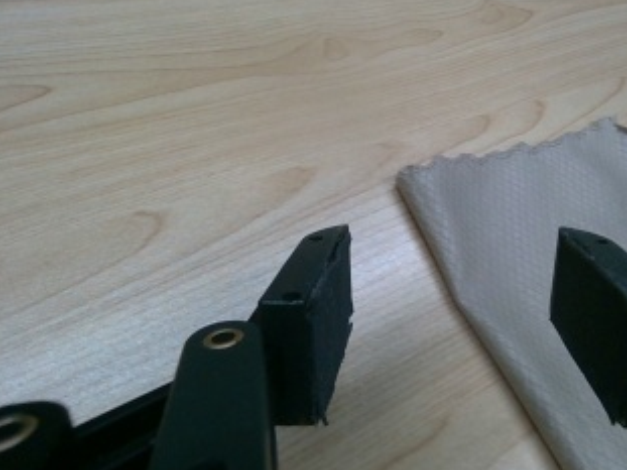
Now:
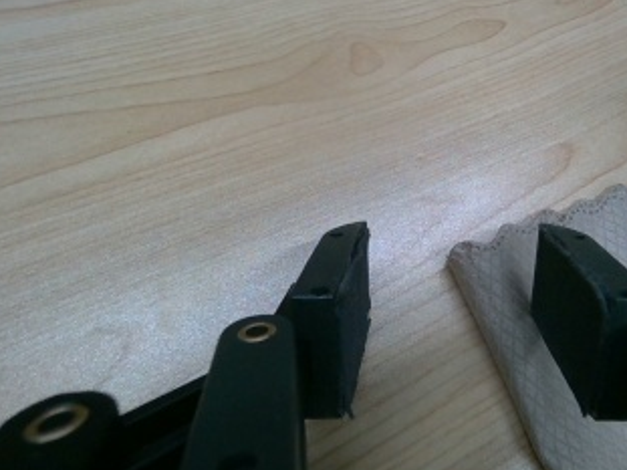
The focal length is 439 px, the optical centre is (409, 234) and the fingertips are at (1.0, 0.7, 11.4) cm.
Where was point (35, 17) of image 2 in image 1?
[79, 2]
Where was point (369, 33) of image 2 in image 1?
[339, 32]
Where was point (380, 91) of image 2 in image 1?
[347, 72]
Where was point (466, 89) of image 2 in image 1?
[412, 75]
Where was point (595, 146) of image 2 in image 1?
[507, 118]
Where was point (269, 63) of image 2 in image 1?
[262, 47]
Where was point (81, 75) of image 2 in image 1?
[116, 46]
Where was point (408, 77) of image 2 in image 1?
[368, 64]
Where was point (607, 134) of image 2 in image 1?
[516, 111]
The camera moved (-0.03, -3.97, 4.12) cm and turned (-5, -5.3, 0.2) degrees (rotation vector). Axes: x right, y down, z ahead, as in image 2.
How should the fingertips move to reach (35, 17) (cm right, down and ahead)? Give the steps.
In image 1: (79, 2)
Lens distortion: small
Without the rotation = (79, 2) rotated by (5, 5.3, -0.2) degrees = (124, -31)
Shift in x = 124 - 35 = 89 px
Pixels from centre = 124 - 409 = -285 px
Depth = (focal length · move right - pixels from centre · move ahead) / shift = (439 · (-0.03) - (-285) · 4.12) / 89 = (-13.17 - (-1174.2)) / 89 = 1161.03 / 89 = 13.0 cm
Right of the camera = (x - centre x) · depth / focal length = (35 - 409) · 13.0 / 439 = -11.1 cm
Down from the camera = (y - centre y) · depth / focal length = (17 - 234) · 13.0 / 439 = -6.4 cm
From the fingertips = (right, down, depth) - fingertips = (-11.1, -6.4, 13.0) - (1.0, 0.7, 11.4) = (-12.1, -7.1, 1.6) cm
Between the fingers? no
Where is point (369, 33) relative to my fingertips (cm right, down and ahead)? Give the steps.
In image 1: (339, 32)
Lens distortion: small
Without the rotation = (339, 32) rotated by (5, 5.3, -0.2) degrees = (377, -14)
Shift in y = -14 - 33 = -47 px
Pixels from centre = -14 - 234 = -248 px
Depth = (focal length · move down - pixels from centre · move ahead) / shift = (439 · (-3.97) - (-248) · 4.12) / (-47) = (-1742.83 - (-1021.76)) / (-47) = -721.07 / (-47) = 15.3 cm
Right of the camera = (x - centre x) · depth / focal length = (369 - 409) · 15.3 / 439 = -1.4 cm
Down from the camera = (y - centre y) · depth / focal length = (33 - 234) · 15.3 / 439 = -7.0 cm
From the fingertips = (right, down, depth) - fingertips = (-1.4, -7.0, 15.3) - (1.0, 0.7, 11.4) = (-2.4, -7.7, 3.9) cm
Between the fingers? no
